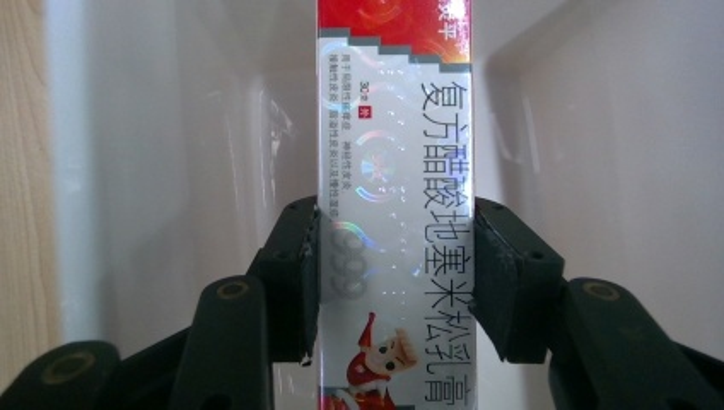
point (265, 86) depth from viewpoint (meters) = 0.20
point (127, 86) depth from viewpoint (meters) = 0.20
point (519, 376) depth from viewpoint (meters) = 0.20
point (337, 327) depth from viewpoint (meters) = 0.09
